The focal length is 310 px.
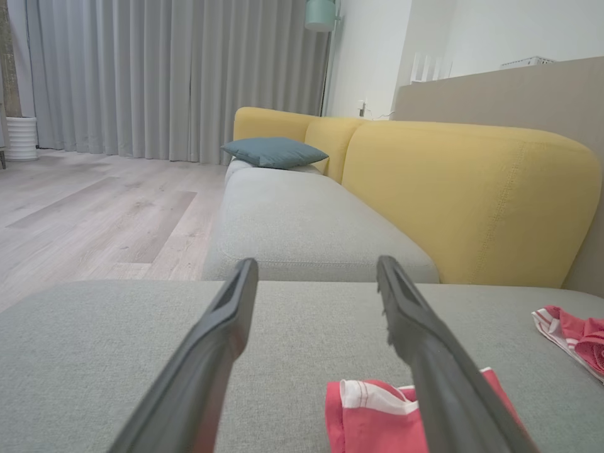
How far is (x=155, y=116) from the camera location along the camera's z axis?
3.426 metres

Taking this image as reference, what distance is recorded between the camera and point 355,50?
8.637 ft

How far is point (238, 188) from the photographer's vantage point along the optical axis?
1164 mm

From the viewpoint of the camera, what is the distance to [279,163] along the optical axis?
1.698 meters

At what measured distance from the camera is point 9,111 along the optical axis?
257.8cm

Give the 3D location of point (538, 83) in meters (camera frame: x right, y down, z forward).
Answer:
(0.722, -0.438, 0.904)

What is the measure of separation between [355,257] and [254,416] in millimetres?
483

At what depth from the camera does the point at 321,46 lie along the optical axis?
3485mm

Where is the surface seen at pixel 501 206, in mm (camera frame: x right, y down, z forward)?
(440, -45, 655)

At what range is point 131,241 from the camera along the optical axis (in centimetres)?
143.5

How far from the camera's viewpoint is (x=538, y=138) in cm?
65.2

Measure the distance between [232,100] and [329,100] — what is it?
3.593 feet

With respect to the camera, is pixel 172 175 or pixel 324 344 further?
pixel 172 175

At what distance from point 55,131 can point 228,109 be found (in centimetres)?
183.4

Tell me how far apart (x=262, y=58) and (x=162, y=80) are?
1084mm

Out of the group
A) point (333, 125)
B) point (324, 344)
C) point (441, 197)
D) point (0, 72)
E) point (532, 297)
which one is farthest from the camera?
point (0, 72)

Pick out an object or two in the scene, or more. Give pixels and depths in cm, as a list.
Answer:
- garment (365, 416): 20.2 cm

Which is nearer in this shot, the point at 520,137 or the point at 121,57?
the point at 520,137
